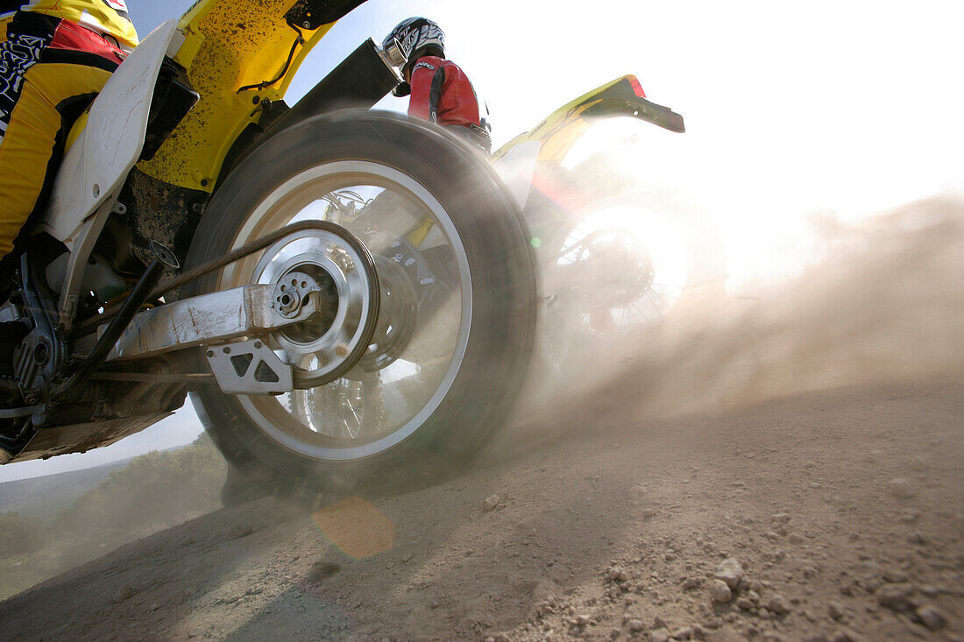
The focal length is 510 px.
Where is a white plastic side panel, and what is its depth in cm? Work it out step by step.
Location: (107, 139)
Opposite edges: (55, 237), (171, 19)
Size in the image = sqrt((171 - 55)^2 + (237 - 19)^2) = 247 px
Real size: about 42.3 cm
Depth = focal length * real size / size in the image = 510 * 42.3 / 247 = 87.3 cm
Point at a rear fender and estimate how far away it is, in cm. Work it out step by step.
Location: (584, 114)
Opposite edges: (492, 156), (671, 110)
Size in the image = sqrt((671 - 492)^2 + (156 - 110)^2) = 185 px
Real size: about 59.1 cm
Depth = focal length * real size / size in the image = 510 * 59.1 / 185 = 162.9 cm
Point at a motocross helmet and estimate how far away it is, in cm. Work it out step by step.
Location: (415, 44)
Opposite edges: (393, 93), (427, 18)
Size in the image = sqrt((427 - 393)^2 + (93 - 18)^2) = 82 px
Real size: about 27.1 cm
Depth = focal length * real size / size in the image = 510 * 27.1 / 82 = 168.5 cm
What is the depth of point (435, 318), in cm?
114.0
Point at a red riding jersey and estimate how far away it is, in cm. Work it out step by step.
Location: (445, 96)
Opposite edges: (414, 65), (490, 141)
Size in the image = sqrt((490 - 414)^2 + (141 - 65)^2) = 107 px
Real size: about 32.8 cm
Depth = focal length * real size / size in the image = 510 * 32.8 / 107 = 156.3 cm
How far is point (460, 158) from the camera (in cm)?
86.4
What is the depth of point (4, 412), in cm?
88.3
